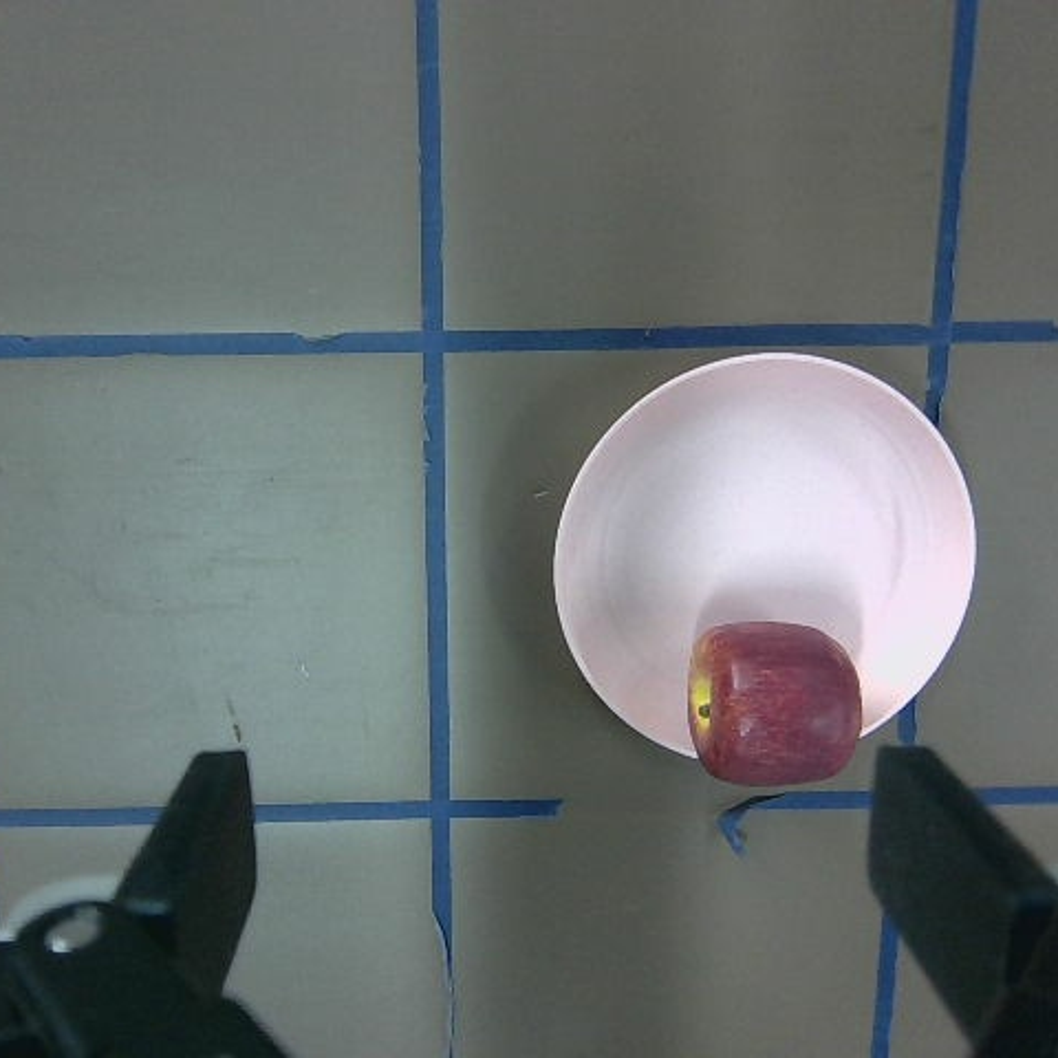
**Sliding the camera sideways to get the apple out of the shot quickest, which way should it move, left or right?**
Left.

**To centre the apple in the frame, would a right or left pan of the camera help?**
Right.

